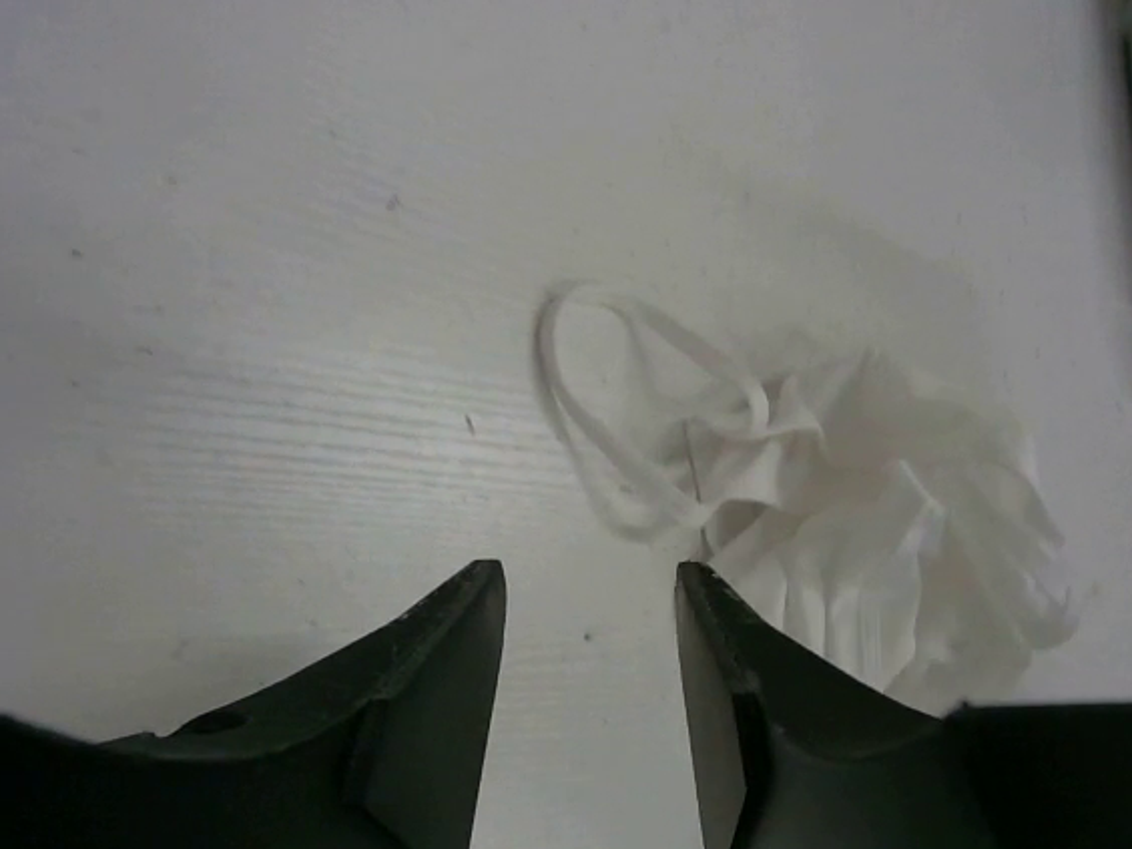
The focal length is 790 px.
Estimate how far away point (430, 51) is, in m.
0.23
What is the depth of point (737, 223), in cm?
30.2
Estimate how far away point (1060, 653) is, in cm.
41.6
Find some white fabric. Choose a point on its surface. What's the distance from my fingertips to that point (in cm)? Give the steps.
Where the fingertips would meet: at (586, 580), depth ≈ 14.9 cm
White fabric: at (870, 571), depth ≈ 25.7 cm
Ahead = object depth − fingertip depth = 25.7 − 14.9 = 10.8 cm
Right of the fingertips ≈ 9.0 cm
Down from the fingertips ≈ 0.9 cm
Straight-line distance = √(ahead² + right² + down²) = √(10.8² + 9.0² + 0.9²) = 14.1 cm
